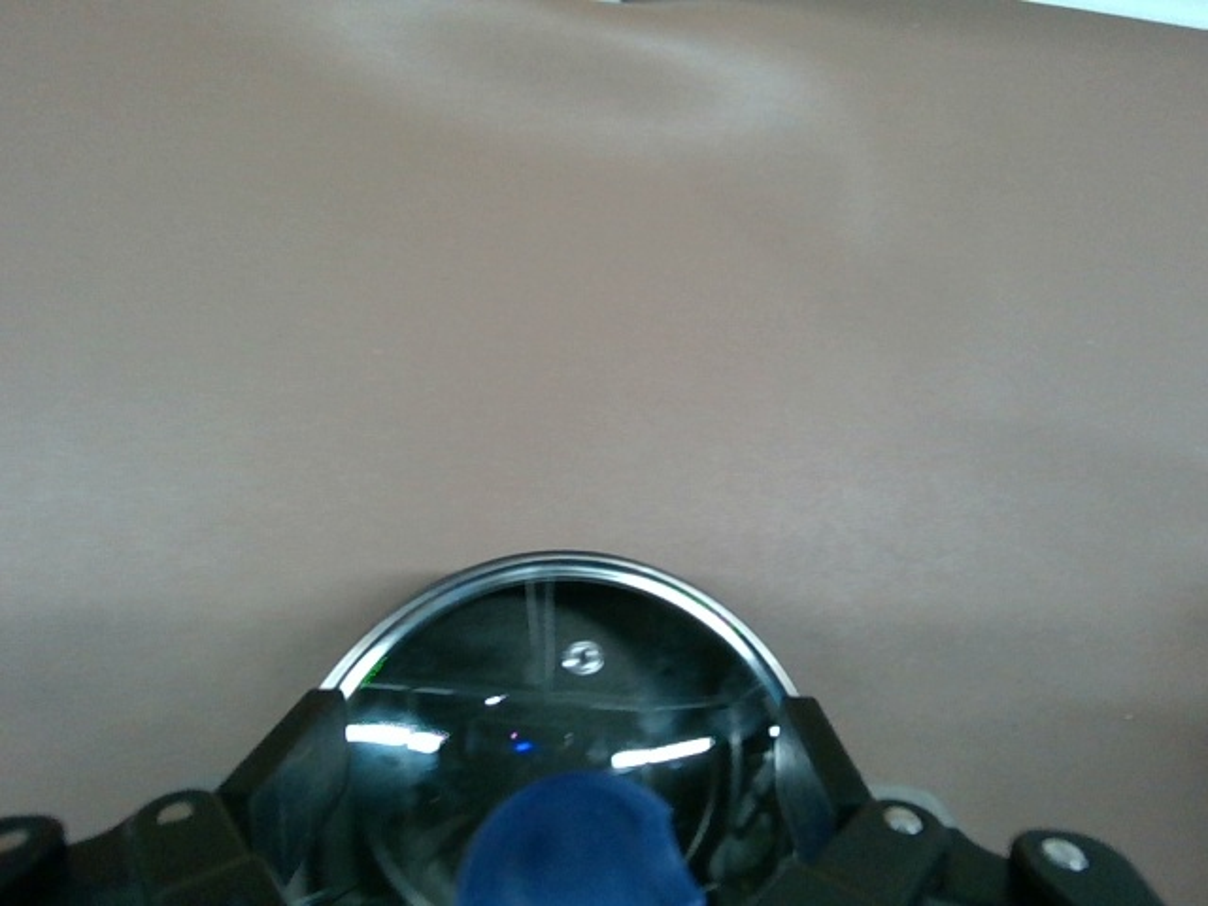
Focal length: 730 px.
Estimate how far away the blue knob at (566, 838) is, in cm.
18.8
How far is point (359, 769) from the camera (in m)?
0.23
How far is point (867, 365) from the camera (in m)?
0.36
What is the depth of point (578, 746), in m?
0.25
